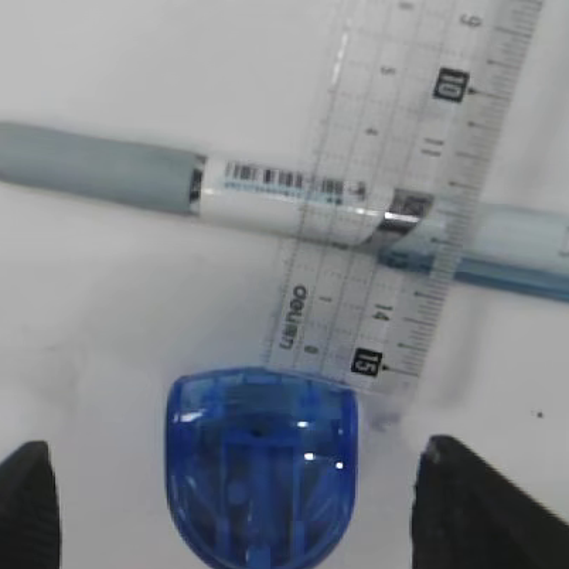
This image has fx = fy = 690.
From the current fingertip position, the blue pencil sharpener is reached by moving 0.6 centimeters right, 0.9 centimeters down and 0.8 centimeters forward.
